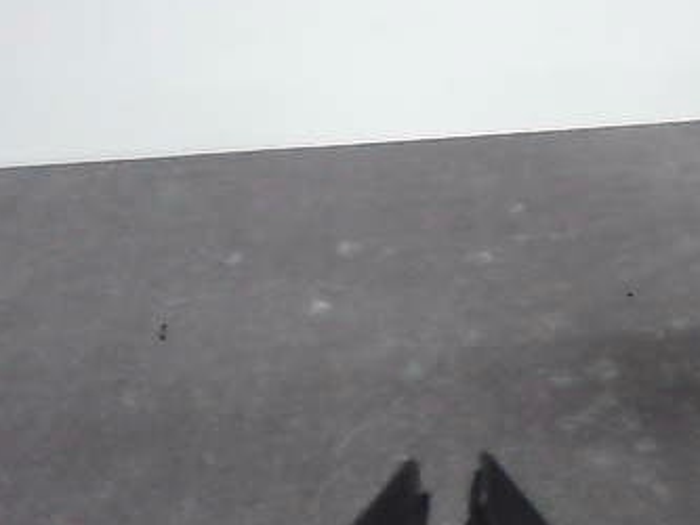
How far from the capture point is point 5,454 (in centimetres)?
39.9

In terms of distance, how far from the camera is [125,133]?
0.733 m

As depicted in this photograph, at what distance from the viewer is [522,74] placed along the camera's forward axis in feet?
2.379

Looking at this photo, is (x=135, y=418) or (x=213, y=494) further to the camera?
(x=135, y=418)

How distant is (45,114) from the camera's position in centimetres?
72.6

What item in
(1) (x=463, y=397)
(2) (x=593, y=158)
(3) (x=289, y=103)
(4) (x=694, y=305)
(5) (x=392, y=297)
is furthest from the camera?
(3) (x=289, y=103)

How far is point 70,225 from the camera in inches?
24.56

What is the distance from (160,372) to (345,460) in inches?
4.53

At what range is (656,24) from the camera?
0.712m

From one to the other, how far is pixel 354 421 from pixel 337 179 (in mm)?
297

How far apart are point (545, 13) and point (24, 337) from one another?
43.6 cm

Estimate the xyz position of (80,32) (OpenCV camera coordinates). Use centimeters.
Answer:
(-18.9, -16.3, 70.2)

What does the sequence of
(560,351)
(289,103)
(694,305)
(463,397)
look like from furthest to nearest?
(289,103) > (694,305) > (560,351) > (463,397)

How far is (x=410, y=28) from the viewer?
70.8cm

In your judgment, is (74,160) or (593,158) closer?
(593,158)

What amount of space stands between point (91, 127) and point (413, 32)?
248 mm

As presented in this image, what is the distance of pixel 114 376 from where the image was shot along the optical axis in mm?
448

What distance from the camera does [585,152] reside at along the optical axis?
69.1 cm

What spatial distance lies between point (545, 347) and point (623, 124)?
14.15 inches

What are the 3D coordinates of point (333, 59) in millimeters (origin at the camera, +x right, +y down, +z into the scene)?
(-12, -151, 716)

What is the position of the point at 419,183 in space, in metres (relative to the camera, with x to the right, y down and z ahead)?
(0.048, -0.054, 0.656)

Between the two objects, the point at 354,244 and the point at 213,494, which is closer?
the point at 213,494

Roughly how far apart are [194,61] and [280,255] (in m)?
0.220
